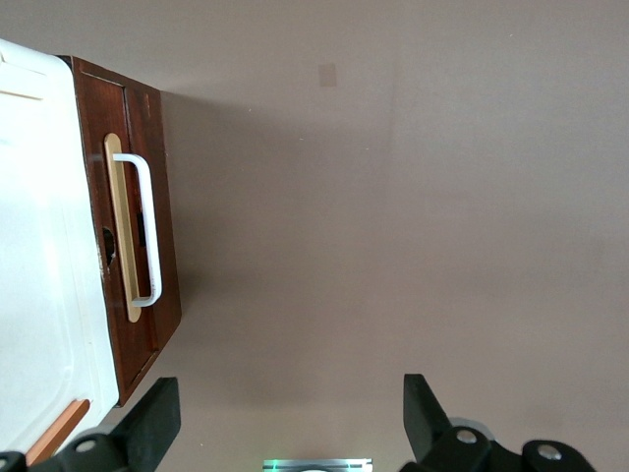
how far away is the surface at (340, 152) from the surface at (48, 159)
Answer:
~357 mm
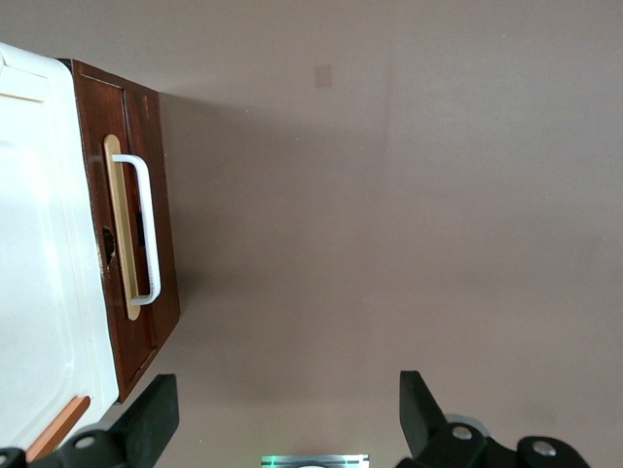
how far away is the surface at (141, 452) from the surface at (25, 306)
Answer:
~222 mm
